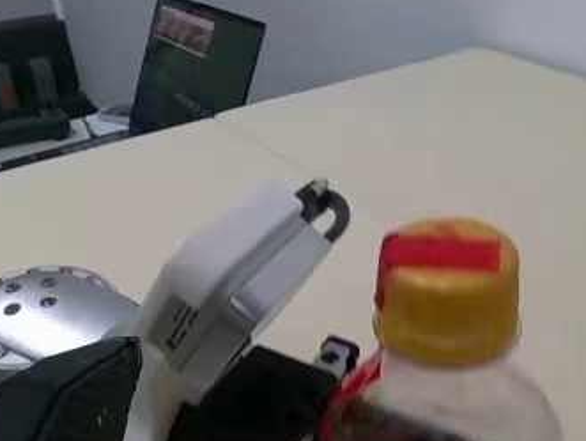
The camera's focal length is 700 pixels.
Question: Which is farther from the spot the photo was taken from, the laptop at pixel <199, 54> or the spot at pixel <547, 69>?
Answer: Farther: the laptop at pixel <199, 54>

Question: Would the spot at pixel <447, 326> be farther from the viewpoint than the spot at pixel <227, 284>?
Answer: No.

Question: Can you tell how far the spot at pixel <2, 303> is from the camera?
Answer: Estimated at 0.233 m.

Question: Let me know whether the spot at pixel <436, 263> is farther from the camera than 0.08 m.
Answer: Yes.

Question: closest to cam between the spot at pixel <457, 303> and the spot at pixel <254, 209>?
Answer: I'd say the spot at pixel <457, 303>.

